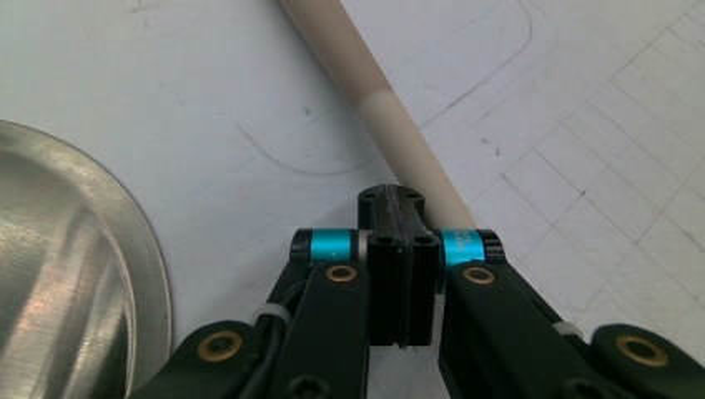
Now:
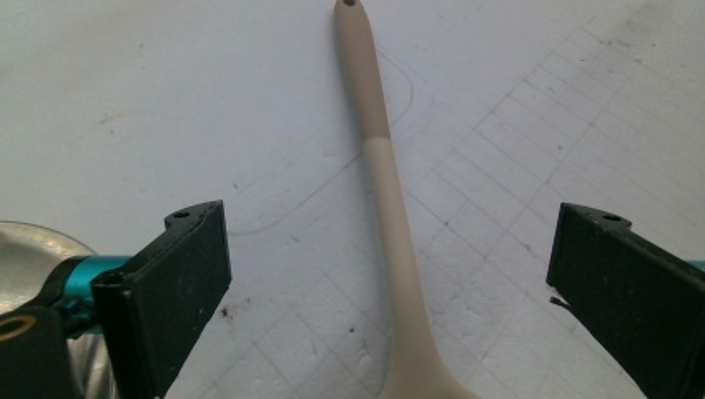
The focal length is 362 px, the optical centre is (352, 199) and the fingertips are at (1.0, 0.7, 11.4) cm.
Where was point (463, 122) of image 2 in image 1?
[595, 69]
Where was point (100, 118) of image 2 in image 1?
[132, 6]
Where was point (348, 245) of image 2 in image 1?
[459, 205]
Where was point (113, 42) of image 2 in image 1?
out of view
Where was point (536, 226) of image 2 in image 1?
[698, 211]
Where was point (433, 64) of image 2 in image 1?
out of view
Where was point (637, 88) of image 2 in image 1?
out of view
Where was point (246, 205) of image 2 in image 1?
[323, 138]
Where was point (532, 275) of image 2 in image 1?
[701, 274]
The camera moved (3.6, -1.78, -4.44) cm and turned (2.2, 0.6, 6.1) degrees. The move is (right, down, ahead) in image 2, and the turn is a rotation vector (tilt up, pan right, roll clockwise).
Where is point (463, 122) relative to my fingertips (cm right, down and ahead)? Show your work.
Same point in image 1: (595, 69)
Lens distortion: small
With the camera's turn undone = (595, 69) rotated by (-2.2, -0.6, -6.1) degrees = (572, 61)
Disparity in x = 572 - 463 = 109 px
Pixels from centre = 572 - 352 = 220 px
Depth = (focal length * move right - pixels from centre * move ahead) / disparity = (362 * 3.6 - 220 * (-4.44)) / 109 = (1303.2 - (-976.8)) / 109 = 2280 / 109 = 20.9 cm
Right of the camera = (x - centre x) * depth / focal length = (463 - 352) * 20.9 / 362 = 6.4 cm
Down from the camera = (y - centre y) * depth / focal length = (122 - 199) * 20.9 / 362 = -4.4 cm
Offset = (right, down, depth) - fingertips = (6.4, -4.4, 20.9) - (1.0, 0.7, 11.4) = (5.4, -5.1, 9.5) cm
Would the fingertips close on that exact spot? no
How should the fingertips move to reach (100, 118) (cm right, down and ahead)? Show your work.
Same point in image 1: (132, 6)
Lens distortion: small
With the camera's turn undone = (132, 6) rotated by (-2.2, -0.6, -6.1) degrees = (112, 46)
Disparity in y = 46 - 118 = -72 px
Pixels from centre = 46 - 199 = -153 px
Depth = (focal length * move down - pixels from centre * move ahead) / disparity = (362 * (-1.78) - (-153) * (-4.44)) / (-72) = (-644.36 - 679.32) / (-72) = -1323.68 / (-72) = 18.4 cm
Right of the camera ~ -13.0 cm
Down from the camera ~ -4.1 cm
Offset = (right, down, depth) - fingertips = (-13.0, -4.1, 18.4) - (1.0, 0.7, 11.4) = (-14.0, -4.8, 7.0) cm
Would the fingertips close on that exact spot? no
